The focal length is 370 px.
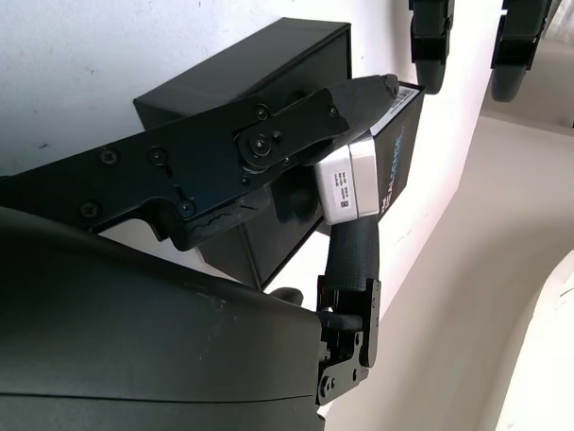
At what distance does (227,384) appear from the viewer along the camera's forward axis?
0.238 feet

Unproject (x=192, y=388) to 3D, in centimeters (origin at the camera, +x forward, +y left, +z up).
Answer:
(6.6, 1.7, -3.1)

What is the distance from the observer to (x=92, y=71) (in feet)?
0.36

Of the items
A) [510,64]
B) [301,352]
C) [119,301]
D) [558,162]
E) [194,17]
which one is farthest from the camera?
[558,162]

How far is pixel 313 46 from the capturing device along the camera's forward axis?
0.472ft

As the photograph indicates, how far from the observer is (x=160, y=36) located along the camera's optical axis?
12.4cm

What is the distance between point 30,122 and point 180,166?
5.5 centimetres

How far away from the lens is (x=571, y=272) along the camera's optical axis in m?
0.71

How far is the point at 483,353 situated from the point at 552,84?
37.65 inches

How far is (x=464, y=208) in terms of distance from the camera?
2.823ft

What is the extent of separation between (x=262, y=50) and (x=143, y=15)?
45 mm

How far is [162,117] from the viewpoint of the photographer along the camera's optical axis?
120 millimetres

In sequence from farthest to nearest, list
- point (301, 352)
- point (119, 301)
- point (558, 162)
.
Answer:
point (558, 162), point (301, 352), point (119, 301)

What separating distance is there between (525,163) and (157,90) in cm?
103.6

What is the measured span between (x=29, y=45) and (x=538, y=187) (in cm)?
103.7

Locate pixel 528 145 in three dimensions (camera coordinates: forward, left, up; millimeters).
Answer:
(962, -639, 186)

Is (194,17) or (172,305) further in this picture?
(194,17)

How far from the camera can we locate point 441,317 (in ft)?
2.35

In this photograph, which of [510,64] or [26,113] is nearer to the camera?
[26,113]

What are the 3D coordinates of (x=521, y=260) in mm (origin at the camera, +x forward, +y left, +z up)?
(776, -502, -96)

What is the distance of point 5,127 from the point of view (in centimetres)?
9.9

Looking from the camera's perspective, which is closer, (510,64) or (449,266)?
(510,64)

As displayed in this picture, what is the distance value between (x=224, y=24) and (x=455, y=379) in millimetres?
706
